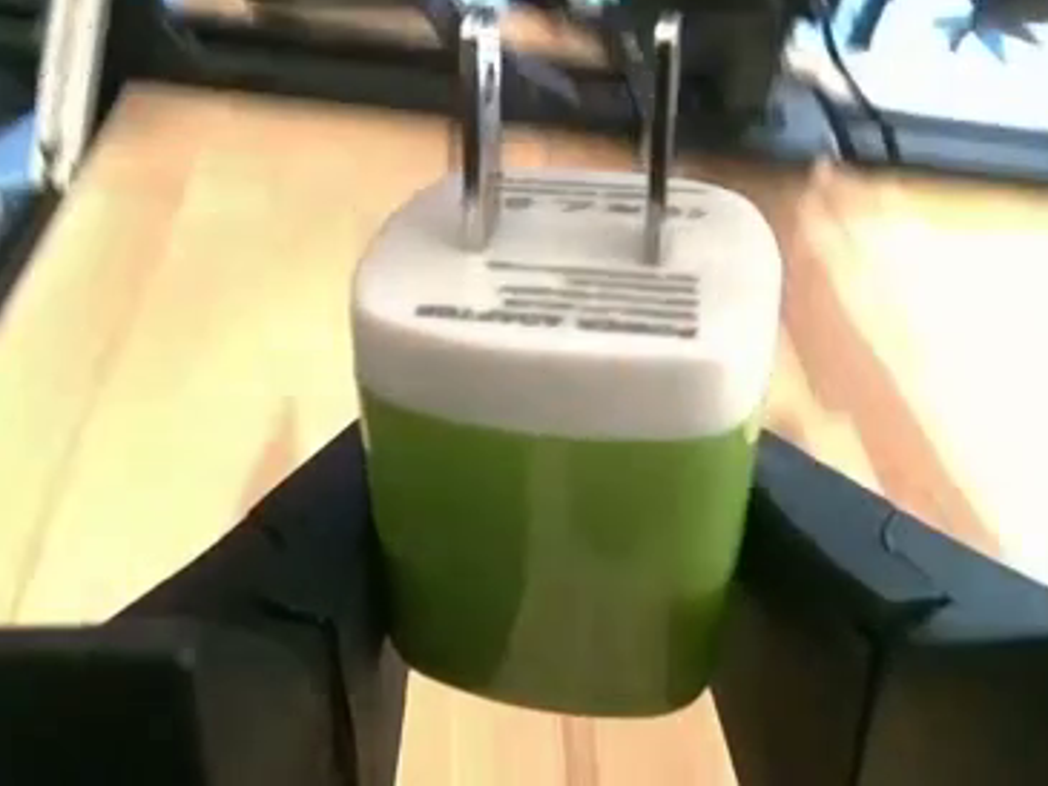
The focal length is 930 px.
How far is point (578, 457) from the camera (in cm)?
6.6
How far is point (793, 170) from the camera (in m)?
0.568
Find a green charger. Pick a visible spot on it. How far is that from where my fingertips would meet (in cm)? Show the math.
Where the fingertips would meet: at (556, 429), depth: about 10.9 cm
Green charger: at (567, 443), depth: about 6.6 cm
Forward = object depth - fingertip depth = 6.6 - 10.9 = -4.3 cm
Right of the fingertips: about -0.3 cm
Down from the fingertips: about -0.6 cm
Straight-line distance = sqrt(forward^2 + right^2 + down^2) = sqrt((-4.3)^2 + (-0.3)^2 + (-0.6)^2) = 4.4 cm
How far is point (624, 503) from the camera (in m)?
0.067
